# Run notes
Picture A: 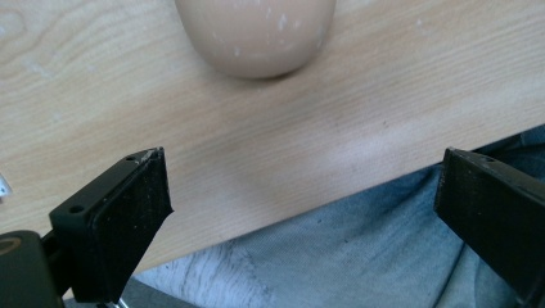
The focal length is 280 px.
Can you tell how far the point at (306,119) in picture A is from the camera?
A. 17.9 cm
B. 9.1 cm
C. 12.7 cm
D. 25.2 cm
C.
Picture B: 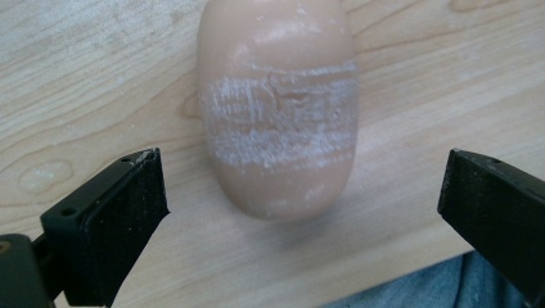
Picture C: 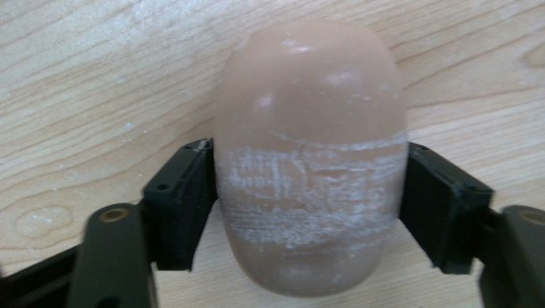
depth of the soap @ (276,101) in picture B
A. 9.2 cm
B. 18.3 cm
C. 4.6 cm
A.
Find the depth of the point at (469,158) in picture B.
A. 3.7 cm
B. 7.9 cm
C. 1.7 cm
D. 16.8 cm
B.
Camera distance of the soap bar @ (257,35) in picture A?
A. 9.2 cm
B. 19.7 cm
A.
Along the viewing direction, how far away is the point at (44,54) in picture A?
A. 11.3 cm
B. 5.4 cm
A.
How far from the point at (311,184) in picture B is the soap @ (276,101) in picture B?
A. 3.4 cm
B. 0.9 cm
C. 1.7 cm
A.
